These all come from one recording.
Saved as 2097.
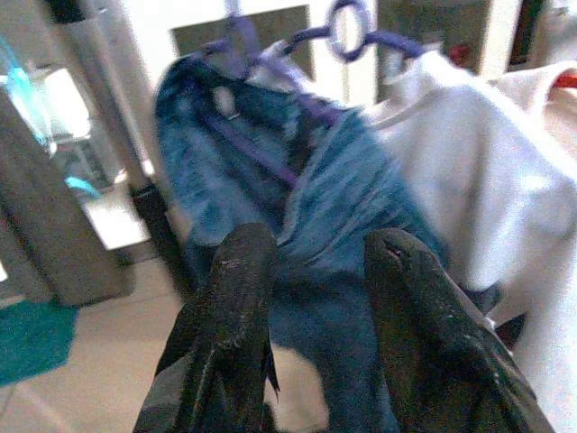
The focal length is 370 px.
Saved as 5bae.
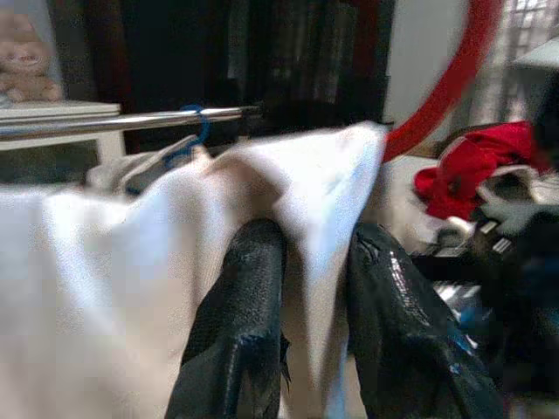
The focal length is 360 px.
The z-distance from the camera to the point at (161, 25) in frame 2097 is 59.2 centimetres.
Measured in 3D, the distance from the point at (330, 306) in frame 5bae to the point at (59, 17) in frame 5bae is 114.7 centimetres.
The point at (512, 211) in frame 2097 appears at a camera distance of 21.0 centimetres.
